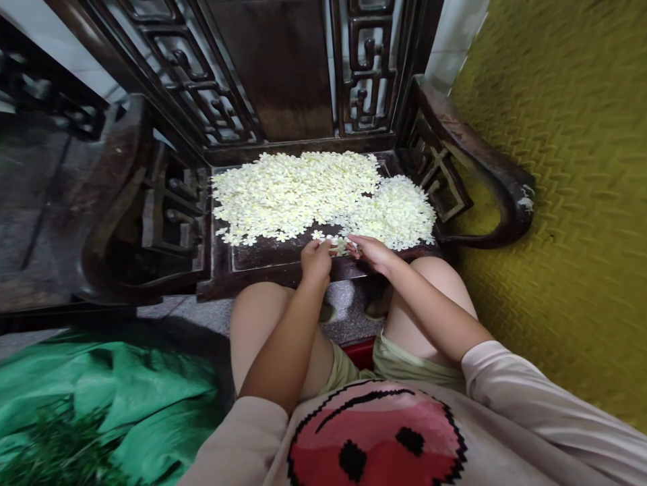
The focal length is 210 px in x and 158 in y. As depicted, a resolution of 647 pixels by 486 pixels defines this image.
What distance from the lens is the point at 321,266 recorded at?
33.6 centimetres

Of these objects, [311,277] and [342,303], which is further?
[342,303]

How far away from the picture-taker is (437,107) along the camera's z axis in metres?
0.39

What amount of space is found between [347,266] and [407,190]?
298 mm

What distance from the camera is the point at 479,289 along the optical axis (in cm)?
43.6

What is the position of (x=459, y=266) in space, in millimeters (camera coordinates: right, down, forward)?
(357, 83, 512)

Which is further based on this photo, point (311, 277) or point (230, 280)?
point (230, 280)

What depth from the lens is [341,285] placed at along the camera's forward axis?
818 mm

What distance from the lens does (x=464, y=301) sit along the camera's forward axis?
1.129ft

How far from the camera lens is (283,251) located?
54.3cm

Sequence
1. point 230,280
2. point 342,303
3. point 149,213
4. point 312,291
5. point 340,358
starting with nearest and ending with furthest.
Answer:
point 312,291, point 340,358, point 149,213, point 230,280, point 342,303

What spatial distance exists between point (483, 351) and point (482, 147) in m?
0.41

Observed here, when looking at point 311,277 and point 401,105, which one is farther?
point 401,105

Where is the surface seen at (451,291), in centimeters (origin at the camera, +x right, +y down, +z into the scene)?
(22.8, 11.5, 35.2)

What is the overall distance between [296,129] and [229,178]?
0.789 feet

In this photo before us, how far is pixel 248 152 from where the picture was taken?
64.8cm

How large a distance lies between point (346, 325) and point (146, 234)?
0.67 m

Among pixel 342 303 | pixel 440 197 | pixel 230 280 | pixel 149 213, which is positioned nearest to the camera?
pixel 149 213

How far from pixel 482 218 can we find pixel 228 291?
1.962ft

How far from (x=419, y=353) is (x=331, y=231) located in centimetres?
38.3

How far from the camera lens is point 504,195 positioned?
0.908ft

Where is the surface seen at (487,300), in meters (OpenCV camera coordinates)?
(0.354, 0.167, 0.414)

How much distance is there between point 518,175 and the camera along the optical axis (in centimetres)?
27.7
